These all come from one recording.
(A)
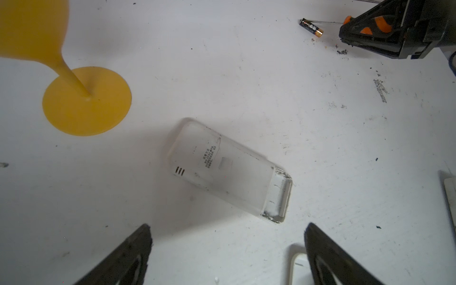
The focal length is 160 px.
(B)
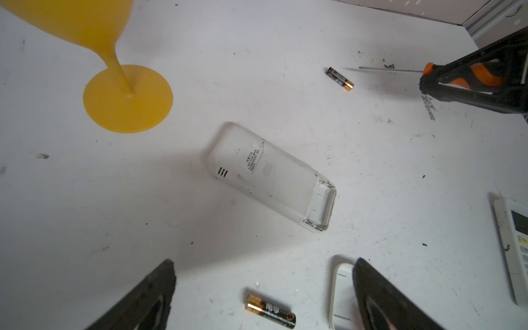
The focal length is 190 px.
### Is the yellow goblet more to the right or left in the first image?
left

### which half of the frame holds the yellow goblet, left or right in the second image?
left

